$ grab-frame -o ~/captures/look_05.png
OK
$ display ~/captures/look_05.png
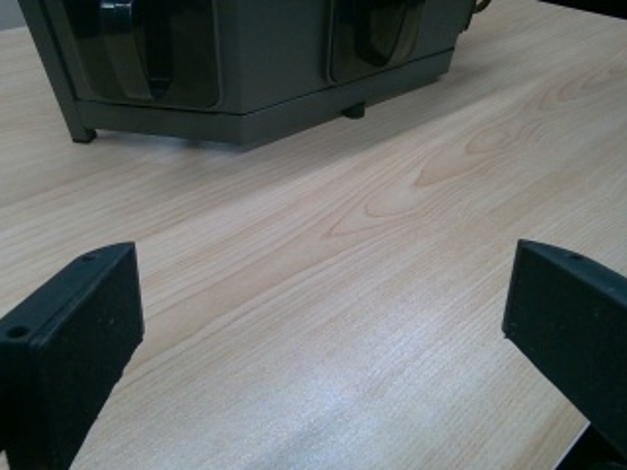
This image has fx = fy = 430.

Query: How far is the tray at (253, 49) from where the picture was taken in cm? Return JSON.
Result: {"value_cm": 18.3}
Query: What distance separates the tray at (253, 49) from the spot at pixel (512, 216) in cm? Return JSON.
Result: {"value_cm": 13.4}
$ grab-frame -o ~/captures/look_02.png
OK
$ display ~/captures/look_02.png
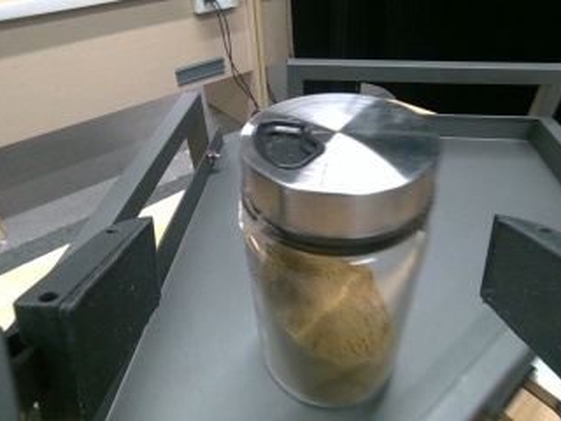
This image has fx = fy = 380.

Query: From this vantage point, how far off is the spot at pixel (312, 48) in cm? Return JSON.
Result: {"value_cm": 149.5}
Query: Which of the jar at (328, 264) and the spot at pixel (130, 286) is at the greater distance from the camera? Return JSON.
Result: {"value": "jar at (328, 264)"}
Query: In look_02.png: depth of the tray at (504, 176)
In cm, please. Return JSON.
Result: {"value_cm": 27.8}
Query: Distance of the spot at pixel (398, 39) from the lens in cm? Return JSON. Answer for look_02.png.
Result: {"value_cm": 128.4}
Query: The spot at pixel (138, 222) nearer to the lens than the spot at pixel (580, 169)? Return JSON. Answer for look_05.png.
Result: {"value": true}
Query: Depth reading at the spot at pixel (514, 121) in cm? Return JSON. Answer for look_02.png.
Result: {"value_cm": 30.7}
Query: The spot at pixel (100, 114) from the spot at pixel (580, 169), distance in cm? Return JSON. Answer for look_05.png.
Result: {"value_cm": 24.4}
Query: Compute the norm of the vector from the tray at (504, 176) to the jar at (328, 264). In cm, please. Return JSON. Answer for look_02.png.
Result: {"value_cm": 23.4}
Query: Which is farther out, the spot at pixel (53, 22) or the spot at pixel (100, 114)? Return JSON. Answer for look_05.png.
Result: {"value": "spot at pixel (100, 114)"}
